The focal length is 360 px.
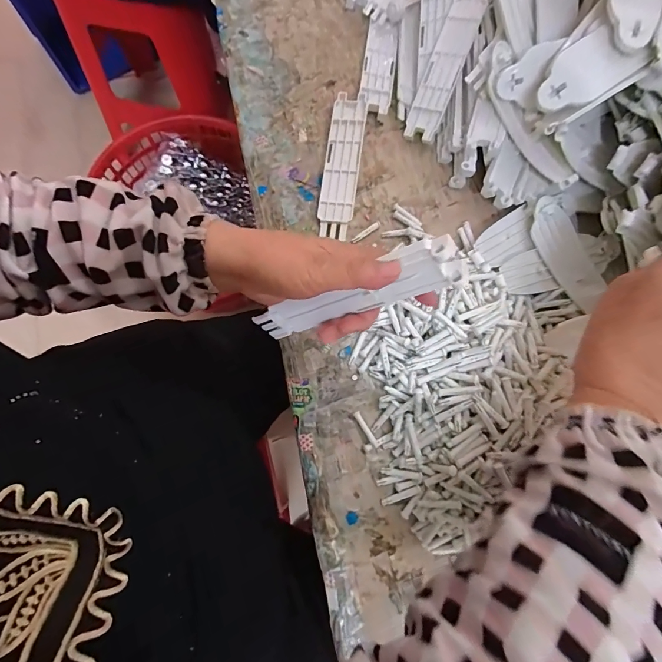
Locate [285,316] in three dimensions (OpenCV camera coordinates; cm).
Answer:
(-4.0, -1.2, 30.9)

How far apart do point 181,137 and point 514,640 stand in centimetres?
115.0

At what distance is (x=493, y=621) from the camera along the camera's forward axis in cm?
17.3

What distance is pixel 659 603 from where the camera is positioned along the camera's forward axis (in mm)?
175

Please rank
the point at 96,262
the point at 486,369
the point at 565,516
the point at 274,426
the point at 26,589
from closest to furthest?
1. the point at 26,589
2. the point at 565,516
3. the point at 96,262
4. the point at 486,369
5. the point at 274,426

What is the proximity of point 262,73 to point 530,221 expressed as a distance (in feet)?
1.240

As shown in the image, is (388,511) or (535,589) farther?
(388,511)

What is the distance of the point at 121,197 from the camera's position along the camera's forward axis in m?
0.257

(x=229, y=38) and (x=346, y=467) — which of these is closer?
(x=346, y=467)

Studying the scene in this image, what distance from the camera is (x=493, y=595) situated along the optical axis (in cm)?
18.0

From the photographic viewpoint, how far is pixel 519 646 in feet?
0.522

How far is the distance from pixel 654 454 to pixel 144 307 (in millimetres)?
374

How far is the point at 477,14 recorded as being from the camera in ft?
1.381

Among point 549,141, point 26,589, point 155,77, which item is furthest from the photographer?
point 155,77

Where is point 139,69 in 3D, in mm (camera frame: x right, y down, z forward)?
(-680, -927, 1263)

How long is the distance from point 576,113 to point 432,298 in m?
0.252

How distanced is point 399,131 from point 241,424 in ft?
1.455

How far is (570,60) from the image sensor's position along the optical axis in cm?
33.4

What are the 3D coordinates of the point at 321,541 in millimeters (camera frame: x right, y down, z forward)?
(-9, 200, 336)

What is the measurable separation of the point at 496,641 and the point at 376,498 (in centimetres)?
18.1

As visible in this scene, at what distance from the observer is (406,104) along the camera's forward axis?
44.4cm

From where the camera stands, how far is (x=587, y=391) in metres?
0.250

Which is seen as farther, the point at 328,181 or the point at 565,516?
the point at 328,181
